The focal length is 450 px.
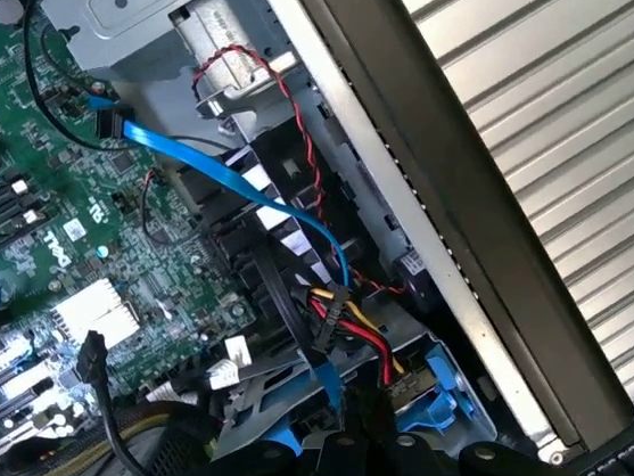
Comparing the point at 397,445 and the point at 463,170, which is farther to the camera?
the point at 463,170

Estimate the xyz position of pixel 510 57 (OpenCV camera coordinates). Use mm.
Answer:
(152, -141, 344)

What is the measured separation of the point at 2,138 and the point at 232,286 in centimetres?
18.7

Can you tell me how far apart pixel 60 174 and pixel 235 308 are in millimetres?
152

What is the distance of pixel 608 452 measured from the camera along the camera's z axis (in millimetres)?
345

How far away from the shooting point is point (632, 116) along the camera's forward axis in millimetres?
350

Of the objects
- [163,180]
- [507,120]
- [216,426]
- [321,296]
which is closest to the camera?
[321,296]

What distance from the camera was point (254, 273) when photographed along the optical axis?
249mm

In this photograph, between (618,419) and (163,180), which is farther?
(163,180)

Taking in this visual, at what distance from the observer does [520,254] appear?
17.5 centimetres

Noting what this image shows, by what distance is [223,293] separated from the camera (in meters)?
0.323

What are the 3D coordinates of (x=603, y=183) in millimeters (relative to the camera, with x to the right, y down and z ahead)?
(231, -44, 351)

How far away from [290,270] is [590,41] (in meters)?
0.322

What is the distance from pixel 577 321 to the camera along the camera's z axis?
180 mm

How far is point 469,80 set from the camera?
1.127 ft

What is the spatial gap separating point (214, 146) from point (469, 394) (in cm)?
22.5

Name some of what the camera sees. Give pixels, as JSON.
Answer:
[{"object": "light blue flat cable", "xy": [228, 180]}]

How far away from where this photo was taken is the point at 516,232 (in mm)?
175
